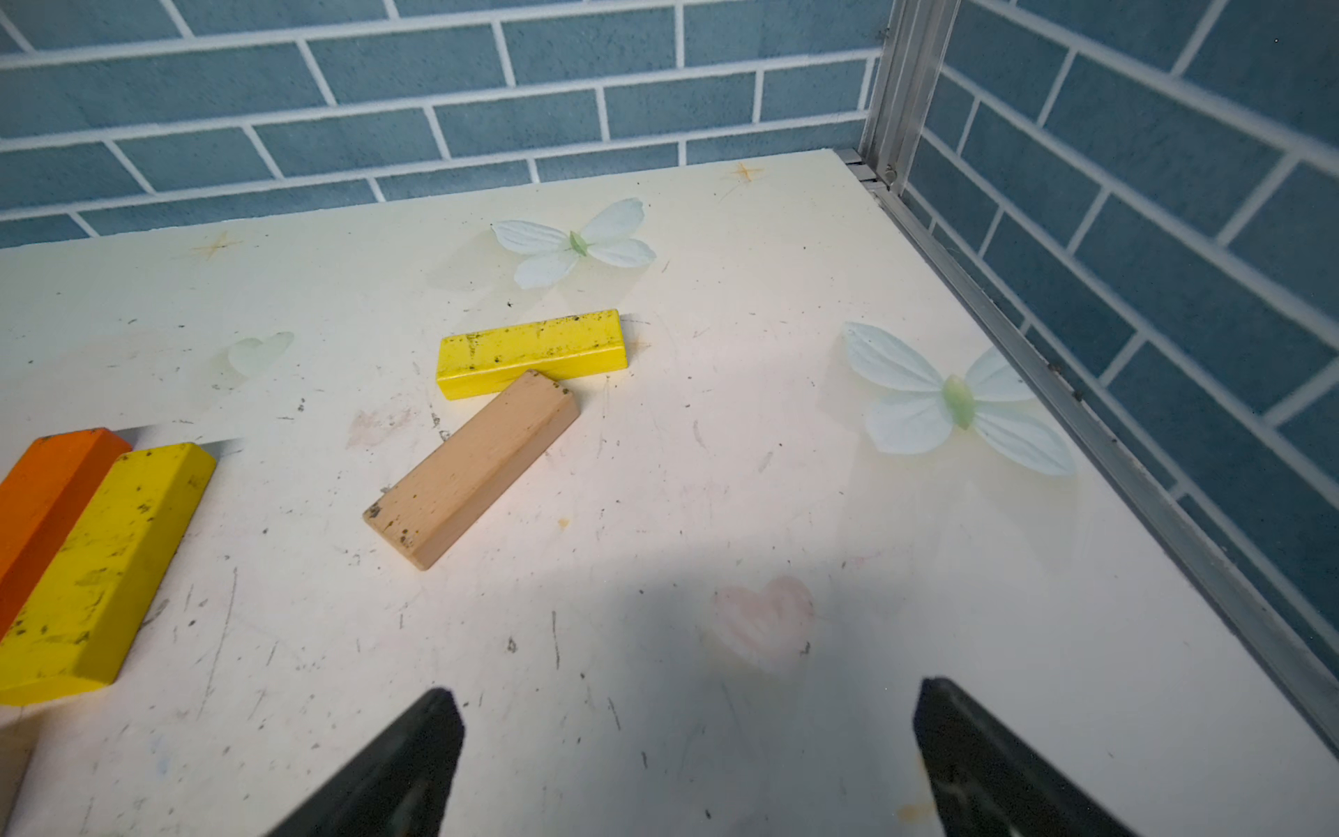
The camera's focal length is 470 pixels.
the tan block at pixel column 472, row 467 measured width (millimetres) = 33
measured distance the yellow block at pixel column 533, row 351 to the tan block at pixel column 472, row 467 (millimetres) = 66
